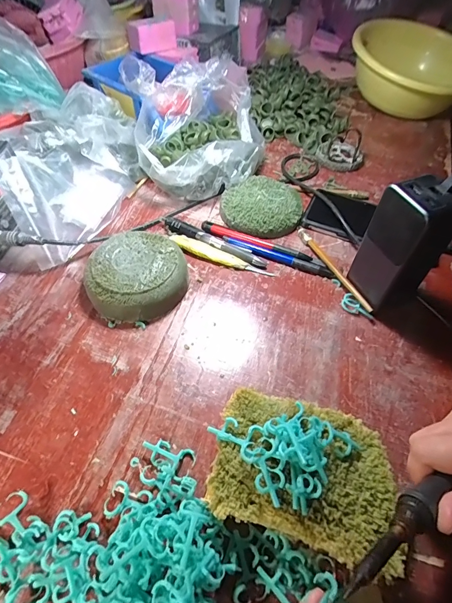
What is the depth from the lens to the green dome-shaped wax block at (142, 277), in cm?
37.9
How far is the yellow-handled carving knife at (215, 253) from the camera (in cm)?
41.9
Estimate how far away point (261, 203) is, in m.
0.455
